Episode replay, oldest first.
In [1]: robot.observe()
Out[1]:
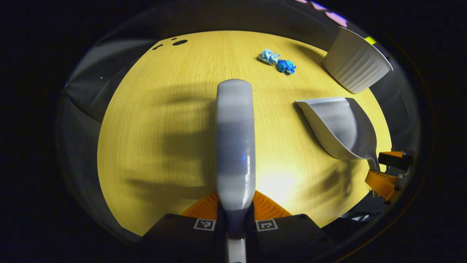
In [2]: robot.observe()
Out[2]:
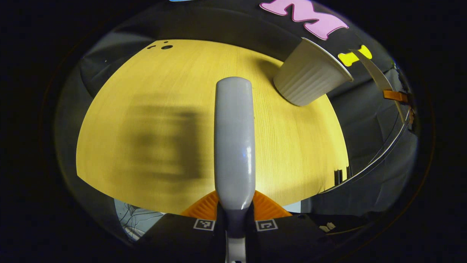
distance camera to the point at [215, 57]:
38.0 centimetres.
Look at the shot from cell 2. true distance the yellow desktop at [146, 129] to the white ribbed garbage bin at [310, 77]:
44.2 centimetres.
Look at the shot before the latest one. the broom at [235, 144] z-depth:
11.2 centimetres.
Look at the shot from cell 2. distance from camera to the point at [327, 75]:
21.9 centimetres.
